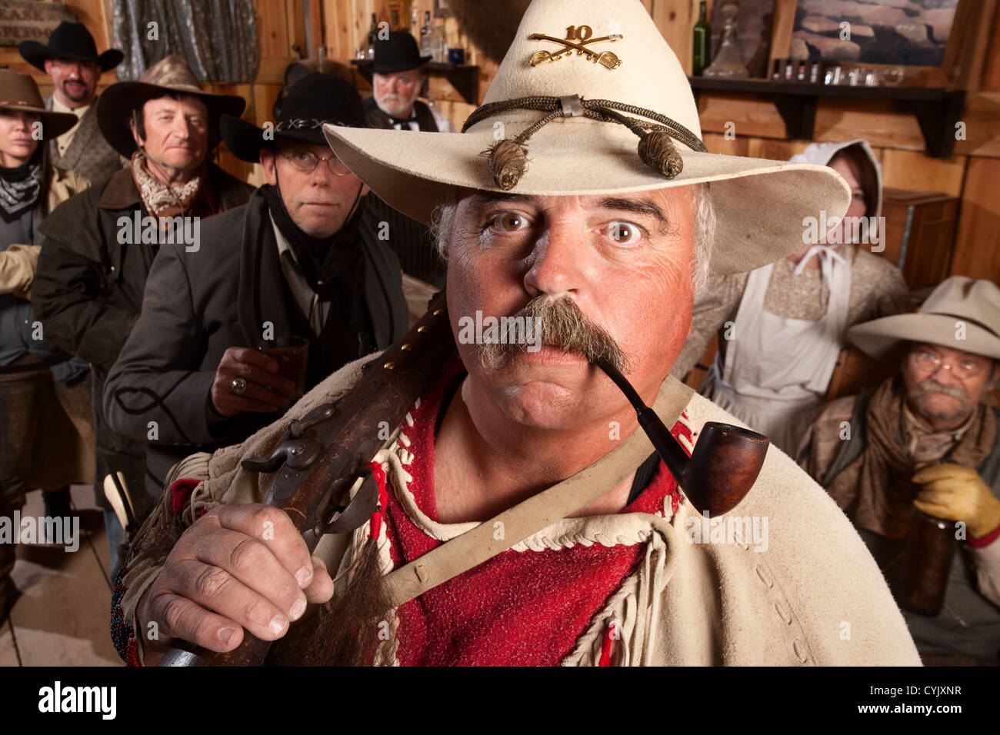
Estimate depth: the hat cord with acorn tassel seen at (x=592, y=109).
Approximately 878 mm.
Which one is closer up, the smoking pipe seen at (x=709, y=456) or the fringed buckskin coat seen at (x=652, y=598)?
The smoking pipe, I think.
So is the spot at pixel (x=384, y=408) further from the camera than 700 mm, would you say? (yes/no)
Yes.
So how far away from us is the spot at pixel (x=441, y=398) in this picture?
The spot at pixel (x=441, y=398) sits about 1022 mm away.
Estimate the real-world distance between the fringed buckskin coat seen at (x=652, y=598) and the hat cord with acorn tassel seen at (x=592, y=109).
~418 mm
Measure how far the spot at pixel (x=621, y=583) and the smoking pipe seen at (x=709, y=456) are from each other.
Roughly 205 mm in a straight line.
